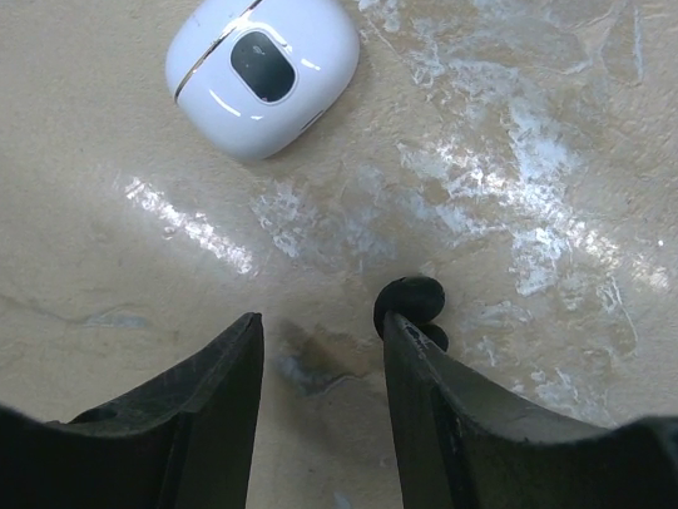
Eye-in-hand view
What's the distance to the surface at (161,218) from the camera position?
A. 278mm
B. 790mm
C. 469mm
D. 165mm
D
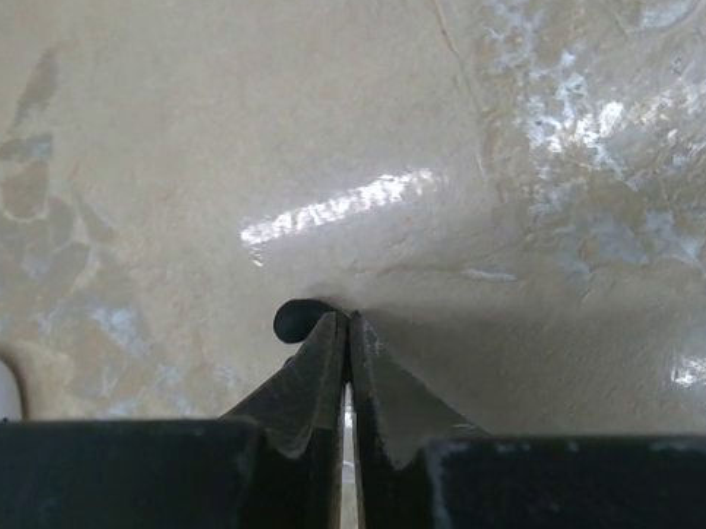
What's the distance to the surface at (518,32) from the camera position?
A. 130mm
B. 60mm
A
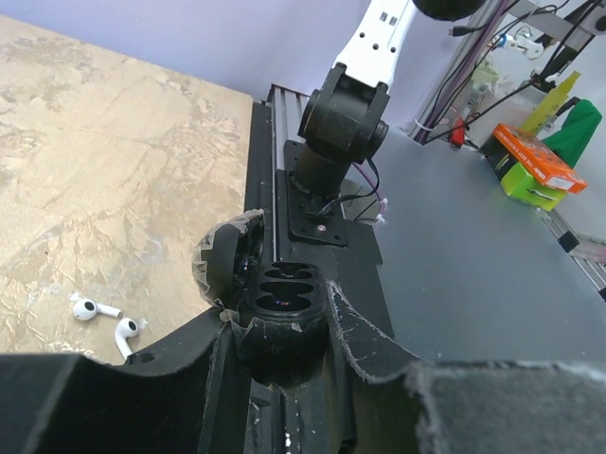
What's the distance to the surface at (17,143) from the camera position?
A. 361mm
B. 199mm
A
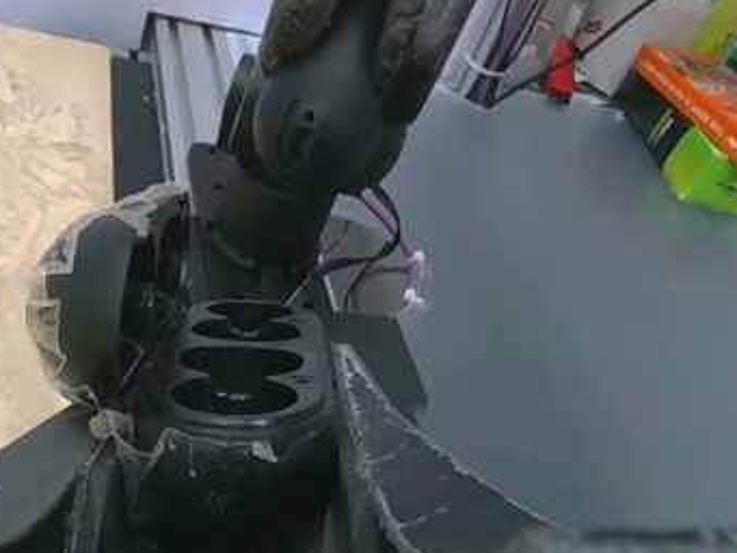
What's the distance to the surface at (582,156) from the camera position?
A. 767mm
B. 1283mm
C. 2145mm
A
